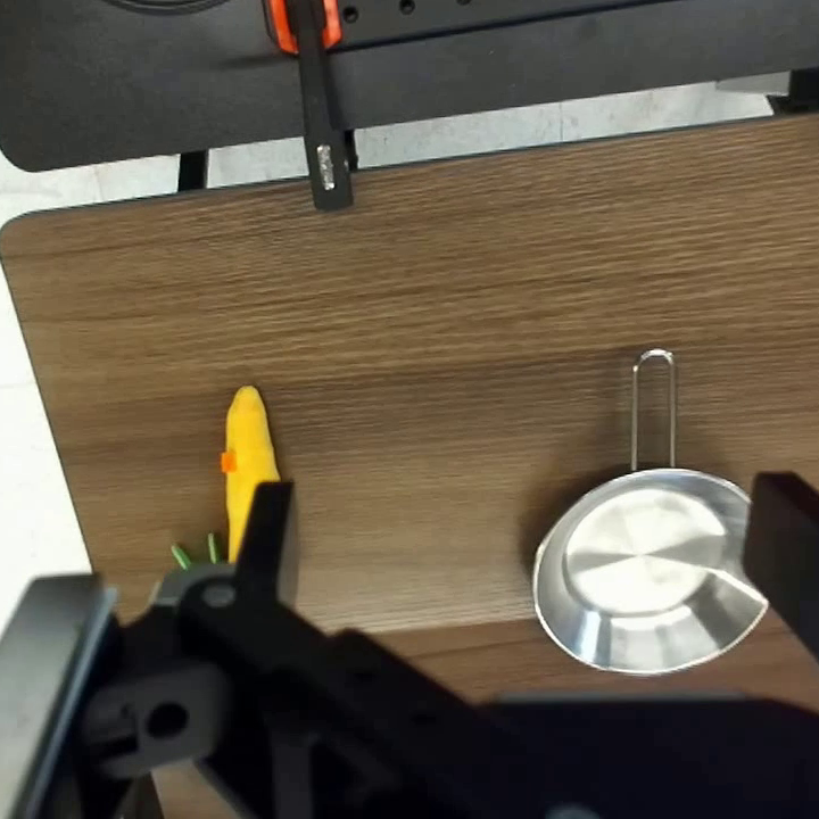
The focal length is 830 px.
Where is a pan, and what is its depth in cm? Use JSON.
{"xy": [643, 557], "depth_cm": 48.5}
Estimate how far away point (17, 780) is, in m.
0.081
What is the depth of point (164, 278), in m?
0.429
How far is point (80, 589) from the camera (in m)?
0.113
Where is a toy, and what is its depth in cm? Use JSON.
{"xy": [250, 455], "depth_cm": 43.0}
